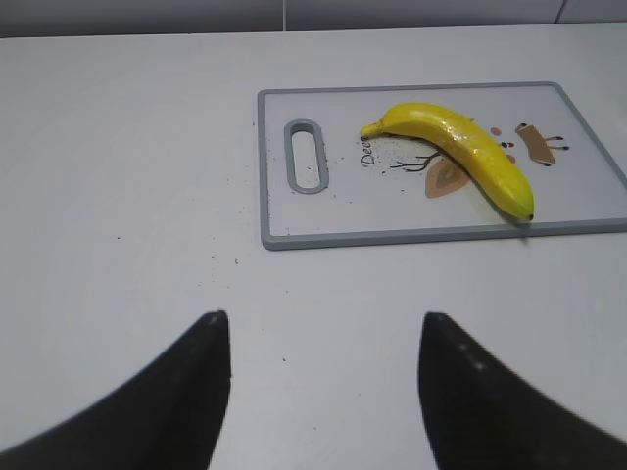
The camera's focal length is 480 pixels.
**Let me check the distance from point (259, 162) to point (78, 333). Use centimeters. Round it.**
22 cm

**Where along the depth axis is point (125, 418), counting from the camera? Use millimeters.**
73 mm

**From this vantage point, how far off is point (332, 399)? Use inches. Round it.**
13 in

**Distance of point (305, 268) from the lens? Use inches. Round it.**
16 in

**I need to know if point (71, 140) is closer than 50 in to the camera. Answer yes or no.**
yes

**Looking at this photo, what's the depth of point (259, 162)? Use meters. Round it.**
0.48 m

